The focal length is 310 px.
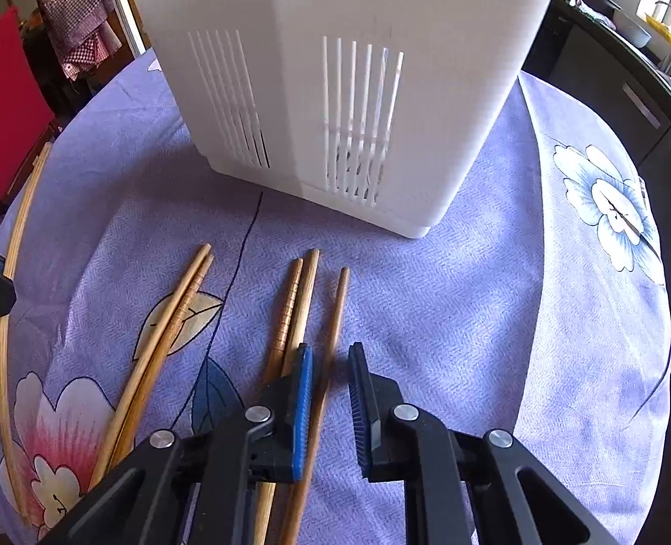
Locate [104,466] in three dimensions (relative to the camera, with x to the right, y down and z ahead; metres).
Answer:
(-0.113, 0.095, 0.097)

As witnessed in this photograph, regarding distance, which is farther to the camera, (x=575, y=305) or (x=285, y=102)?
(x=575, y=305)

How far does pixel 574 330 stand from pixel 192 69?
0.226 meters

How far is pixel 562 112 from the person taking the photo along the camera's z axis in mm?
222

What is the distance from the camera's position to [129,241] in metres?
0.150

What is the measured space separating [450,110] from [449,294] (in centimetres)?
8.8

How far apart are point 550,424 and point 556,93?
0.341 m

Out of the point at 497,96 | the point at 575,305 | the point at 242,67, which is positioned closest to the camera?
the point at 497,96

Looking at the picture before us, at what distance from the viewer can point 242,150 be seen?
5.43 inches

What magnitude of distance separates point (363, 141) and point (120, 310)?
0.143 m

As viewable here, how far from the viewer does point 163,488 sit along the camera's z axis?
0.049 m

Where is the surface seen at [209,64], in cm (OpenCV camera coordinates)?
(-4.7, -7.9, 9.1)

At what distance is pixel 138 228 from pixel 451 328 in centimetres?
17.7

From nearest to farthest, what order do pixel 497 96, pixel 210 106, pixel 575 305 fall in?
pixel 497 96, pixel 210 106, pixel 575 305

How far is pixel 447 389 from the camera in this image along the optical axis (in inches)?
4.85

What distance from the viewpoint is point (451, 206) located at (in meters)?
0.161

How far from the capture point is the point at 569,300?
14.1 cm

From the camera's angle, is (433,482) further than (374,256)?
No

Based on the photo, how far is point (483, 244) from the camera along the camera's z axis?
0.153 m

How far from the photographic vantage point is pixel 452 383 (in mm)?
124

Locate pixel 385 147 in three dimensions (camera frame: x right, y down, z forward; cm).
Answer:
(1.8, -4.4, 10.2)

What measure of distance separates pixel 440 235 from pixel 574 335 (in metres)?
0.099

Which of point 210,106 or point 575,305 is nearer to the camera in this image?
point 210,106
